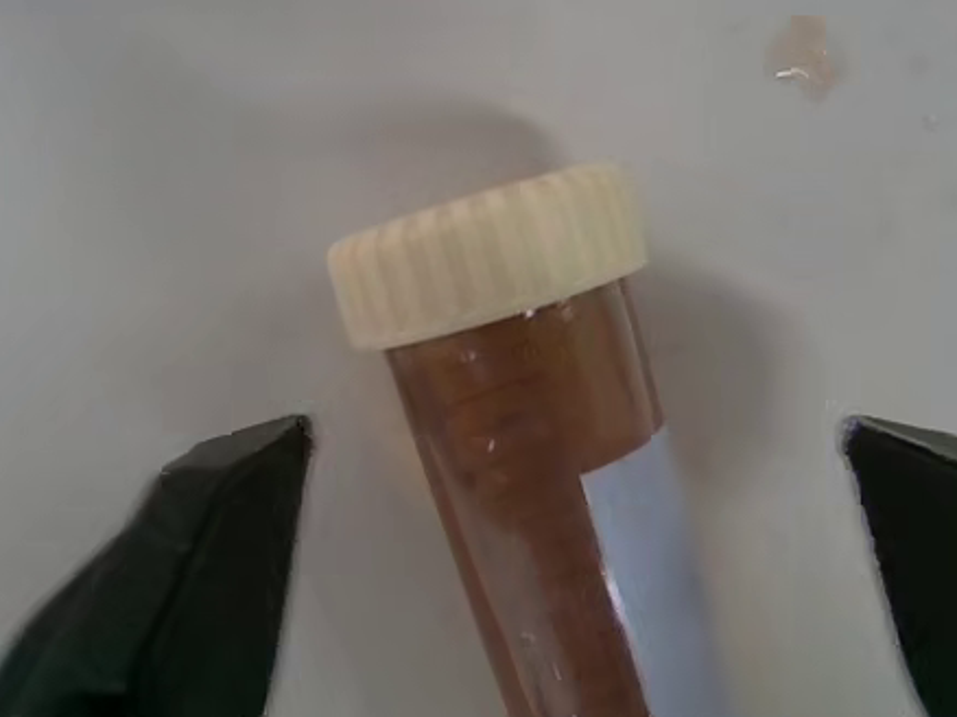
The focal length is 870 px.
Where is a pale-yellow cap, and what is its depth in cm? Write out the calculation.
Position in the image: (503, 252)
Endpoints: (338, 303), (637, 211)
Size in pixels = √((637 - 338)² + (303 - 211)²) = 313 px
True size ≈ 3.7 cm
Depth = focal length × true size / size in pixels = 870 × 3.7 / 313 = 10.3 cm
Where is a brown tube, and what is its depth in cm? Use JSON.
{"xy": [534, 409], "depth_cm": 9.9}
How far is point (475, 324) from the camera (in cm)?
9.6
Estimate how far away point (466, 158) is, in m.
0.117
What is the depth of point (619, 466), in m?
0.103
